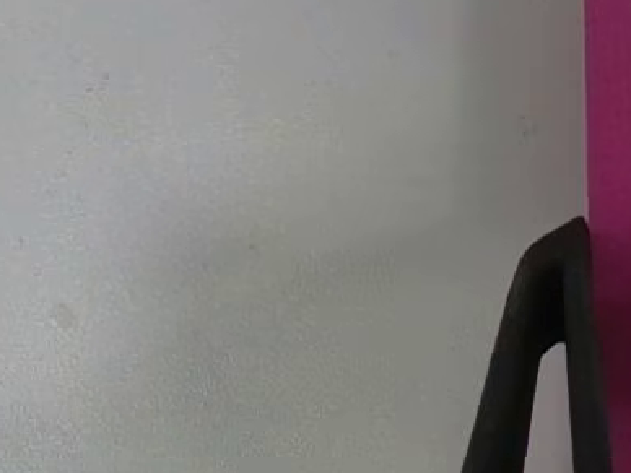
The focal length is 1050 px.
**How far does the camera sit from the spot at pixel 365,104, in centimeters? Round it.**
13 centimeters

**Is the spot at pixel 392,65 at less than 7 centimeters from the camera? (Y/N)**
N

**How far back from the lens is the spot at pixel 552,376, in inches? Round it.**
5 inches

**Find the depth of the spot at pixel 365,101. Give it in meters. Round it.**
0.13 meters

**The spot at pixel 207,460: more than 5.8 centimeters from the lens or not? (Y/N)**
Y

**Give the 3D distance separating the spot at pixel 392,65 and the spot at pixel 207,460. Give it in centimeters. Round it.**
6 centimeters

